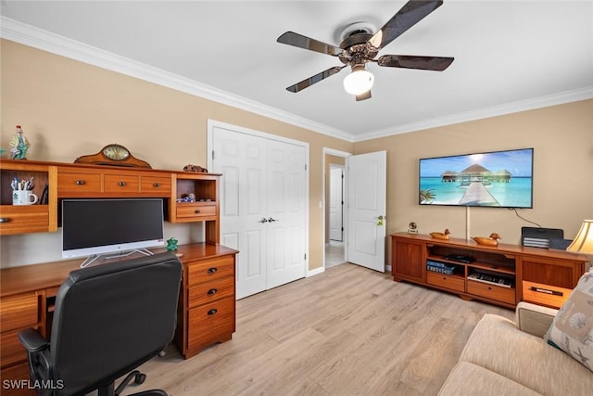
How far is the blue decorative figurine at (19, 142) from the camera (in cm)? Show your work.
Edge pixels: (19, 124), (19, 159)
Actual size ≈ 23.0 cm
Size in the image = 159 - 124 = 35 px
Focal length ≈ 240 px
Distance = focal length · actual size / size in the image = 240 · 23.0 / 35 = 157.7 cm
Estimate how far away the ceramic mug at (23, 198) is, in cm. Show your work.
Edge pixels: (12, 197), (38, 197)
Actual size ≈ 17.0 cm
Size in the image = 38 - 12 = 26 px
Distance = focal length · actual size / size in the image = 240 · 17.0 / 26 = 156.9 cm
